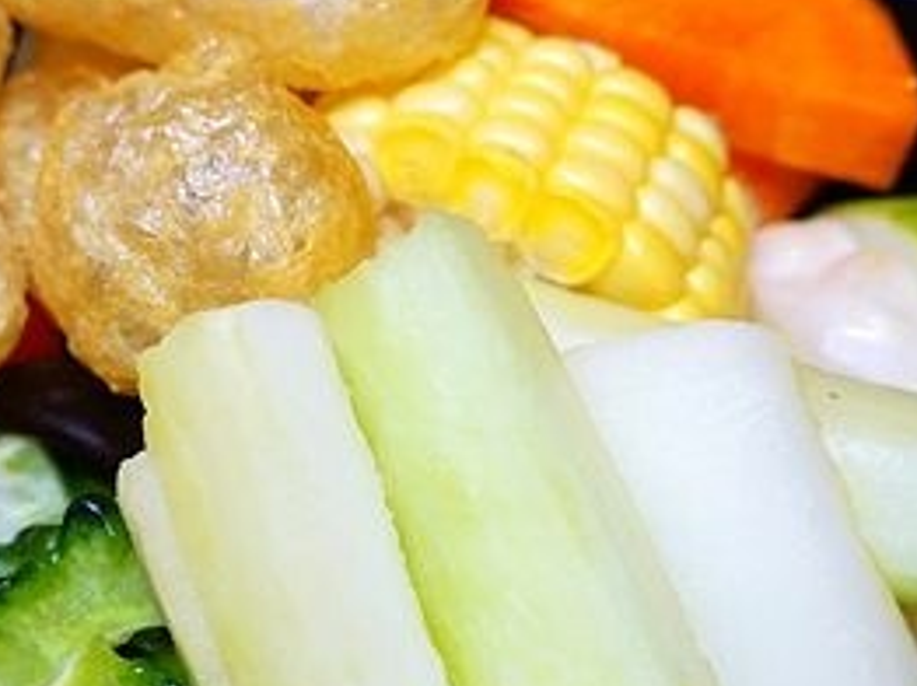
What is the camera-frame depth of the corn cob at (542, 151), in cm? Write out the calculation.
Edges: (335, 104), (750, 314)
Real span parallel to the image plane ~ 5.5 cm
Span in pixels = sqrt((750 - 335)**2 + (314 - 104)**2) = 465 px
Focal length ~ 1520 px
Distance from the camera = focal length * real span / span in pixels = 1520 * 5.5 / 465 = 18.0 cm
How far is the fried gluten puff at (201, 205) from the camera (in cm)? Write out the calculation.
Edges: (38, 299), (340, 138)
Real span parallel to the image plane ~ 3.8 cm
Span in pixels = sqrt((340 - 38)**2 + (299 - 138)**2) = 342 px
Distance from the camera = focal length * real span / span in pixels = 1520 * 3.8 / 342 = 16.9 cm
